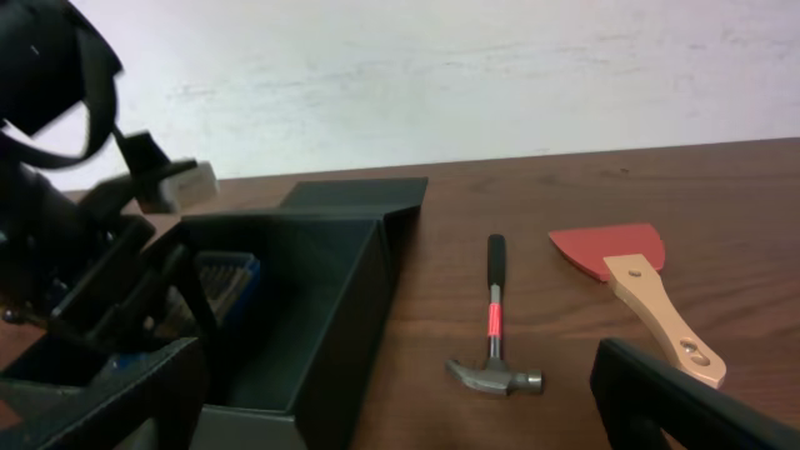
Is the cream handle closer to the image's left edge than to its right edge?
(A) yes
(B) no
Answer: (B) no
Which direction, left or right, would you tug the cream handle to get it nearer the middle of the image?
(A) right
(B) left
Answer: (B) left
